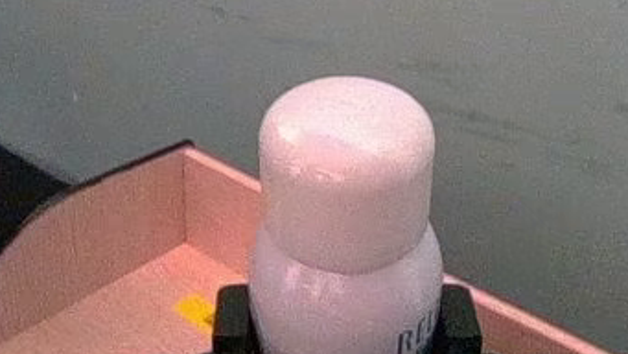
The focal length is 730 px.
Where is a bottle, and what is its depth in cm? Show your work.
Location: (345, 266)
Opposite edges: (248, 275), (441, 265)
Size in the image = √((441 - 248)² + (275 - 265)²) = 193 px
Physical size ≈ 3.8 cm
Distance from the camera = focal length × physical size / size in the image = 730 × 3.8 / 193 = 14.4 cm
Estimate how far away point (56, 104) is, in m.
0.564
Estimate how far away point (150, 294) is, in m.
0.334
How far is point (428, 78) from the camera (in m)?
0.349
